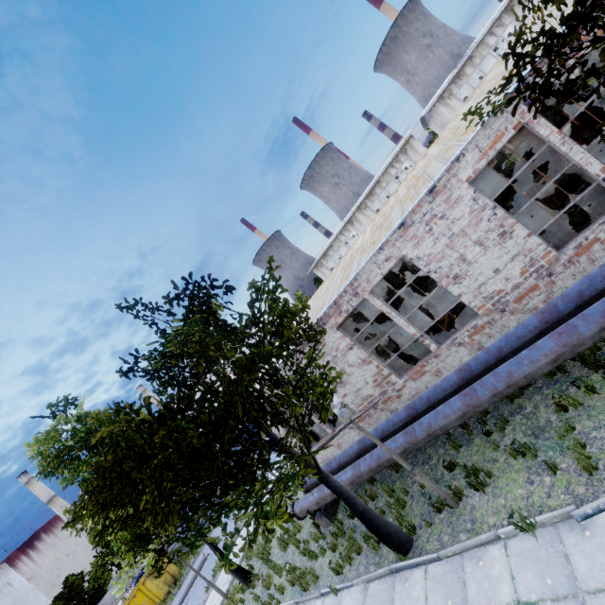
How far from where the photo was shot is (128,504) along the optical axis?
4.62 m

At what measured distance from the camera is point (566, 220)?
11.2 m

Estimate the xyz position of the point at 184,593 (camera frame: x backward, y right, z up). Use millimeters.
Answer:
(-19750, -7684, -18979)

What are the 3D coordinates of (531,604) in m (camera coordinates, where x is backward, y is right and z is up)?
(-4.71, 3.57, -4.70)

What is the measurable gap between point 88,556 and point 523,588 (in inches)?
4265

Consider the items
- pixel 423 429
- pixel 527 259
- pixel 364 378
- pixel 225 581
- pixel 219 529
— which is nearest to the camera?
pixel 423 429

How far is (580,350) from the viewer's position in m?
5.96

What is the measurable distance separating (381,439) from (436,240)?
21.4 feet

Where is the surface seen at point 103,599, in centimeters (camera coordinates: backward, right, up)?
(-2611, -1718, -2566)

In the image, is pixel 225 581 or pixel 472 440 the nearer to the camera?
pixel 472 440

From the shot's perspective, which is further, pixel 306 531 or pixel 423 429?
pixel 306 531

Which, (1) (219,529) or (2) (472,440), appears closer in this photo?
(2) (472,440)

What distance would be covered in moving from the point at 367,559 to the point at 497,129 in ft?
38.9

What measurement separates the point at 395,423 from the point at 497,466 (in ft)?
9.97

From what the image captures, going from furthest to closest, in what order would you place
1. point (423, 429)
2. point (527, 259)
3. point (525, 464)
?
point (527, 259)
point (423, 429)
point (525, 464)

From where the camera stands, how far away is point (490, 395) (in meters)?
6.93

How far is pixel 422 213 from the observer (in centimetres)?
897

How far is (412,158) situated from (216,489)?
29.8 m

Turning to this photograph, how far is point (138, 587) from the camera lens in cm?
2258

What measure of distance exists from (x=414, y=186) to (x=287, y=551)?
15056 millimetres

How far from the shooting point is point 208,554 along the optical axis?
855 inches

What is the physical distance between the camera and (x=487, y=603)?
17.1ft

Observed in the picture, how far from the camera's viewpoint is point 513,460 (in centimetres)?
660
